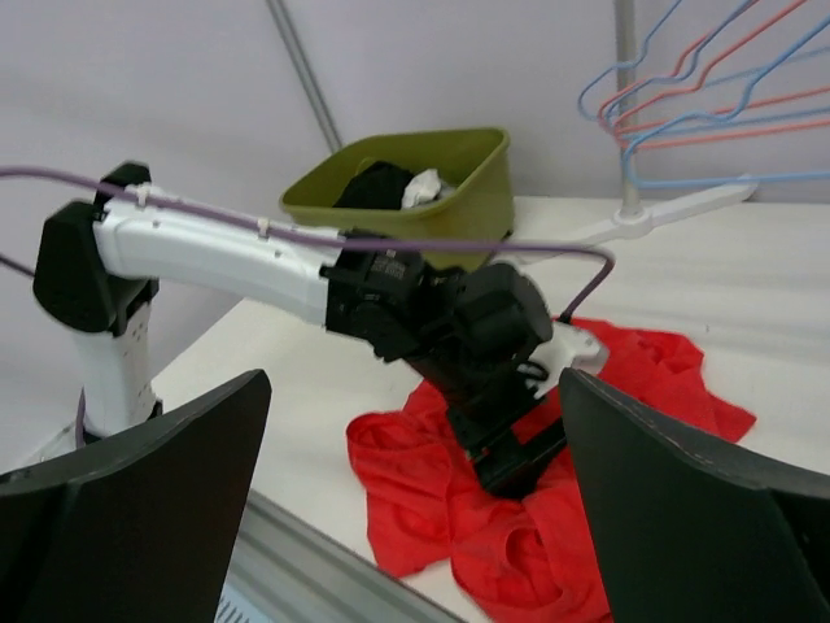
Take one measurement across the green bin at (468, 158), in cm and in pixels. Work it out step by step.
Actual size ≈ 40.0 cm
Edge pixels: (293, 184), (510, 184)
Apparent size = 510 − 293 = 217 px
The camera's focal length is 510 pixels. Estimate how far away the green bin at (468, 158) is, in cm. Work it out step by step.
Depth = focal length × actual size ÷ apparent size = 510 × 40.0 ÷ 217 = 94.0 cm
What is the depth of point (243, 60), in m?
1.00
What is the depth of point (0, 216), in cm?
74.1
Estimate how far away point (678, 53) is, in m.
0.72
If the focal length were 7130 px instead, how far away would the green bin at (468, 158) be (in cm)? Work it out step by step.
Depth = focal length × actual size ÷ apparent size = 7130 × 40.0 ÷ 217 = 1314.3 cm
